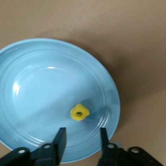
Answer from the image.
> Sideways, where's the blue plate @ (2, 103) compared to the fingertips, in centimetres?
It comes to 12.1 centimetres left.
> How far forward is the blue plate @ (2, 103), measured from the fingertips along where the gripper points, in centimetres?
3.7 centimetres more.
